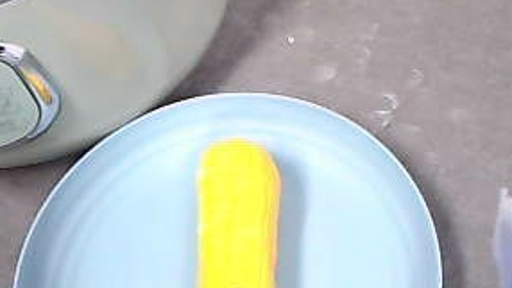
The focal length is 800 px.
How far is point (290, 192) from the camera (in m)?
0.413
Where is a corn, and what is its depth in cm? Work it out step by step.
Pixel: (238, 183)
Edge pixels: (198, 279), (273, 281)
Size in the image = sqrt((273 - 198)**2 + (281 - 279)**2) = 75 px
Actual size ~ 3.4 cm
Distance = focal length * actual size / size in the image = 800 * 3.4 / 75 = 36.3 cm
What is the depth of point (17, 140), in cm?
40.1
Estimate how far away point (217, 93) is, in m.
0.471
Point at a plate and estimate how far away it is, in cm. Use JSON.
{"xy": [108, 260], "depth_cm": 40.6}
